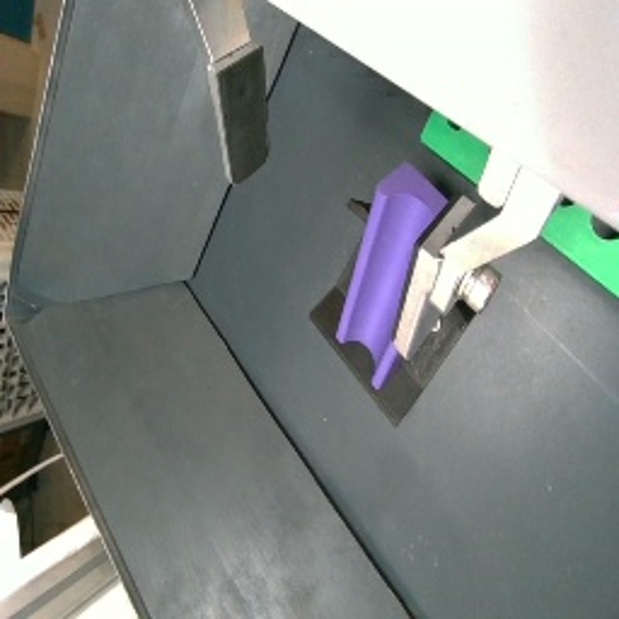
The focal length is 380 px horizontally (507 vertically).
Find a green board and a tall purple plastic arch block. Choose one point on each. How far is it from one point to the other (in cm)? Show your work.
Green board: pixel (569, 228), depth: about 25.9 cm
Tall purple plastic arch block: pixel (405, 204), depth: about 25.9 cm
Offset across the image: about 11.5 cm
Depth offset = 25.9 - 25.9 = 0.0 cm
Total distance = sqrt(offset across the image^2 + depth offset^2) = sqrt(11.5^2 + 0.0^2) = 11.5 cm
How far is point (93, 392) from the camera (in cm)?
47.0
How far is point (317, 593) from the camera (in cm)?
39.3
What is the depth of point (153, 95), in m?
0.419
